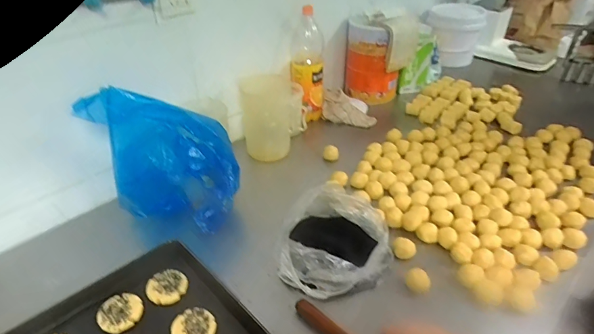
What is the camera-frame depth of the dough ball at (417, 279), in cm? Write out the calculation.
Opposite edges: (417, 267), (418, 293)
True size parallel to the image plane ≈ 4.9 cm
Size in pixels = √((418 - 417)² + (293 - 267)²) = 26 px
Focal length ≈ 390 px
Depth = focal length × true size / size in pixels = 390 × 4.9 / 26 = 73.5 cm
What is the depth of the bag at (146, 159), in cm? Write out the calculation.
Opposite edges: (72, 112), (238, 163)
True size parallel to the image plane ≈ 36.0 cm
Size in pixels = √((238 - 72)² + (163 - 112)²) = 174 px
Depth = focal length × true size / size in pixels = 390 × 36.0 / 174 = 80.7 cm
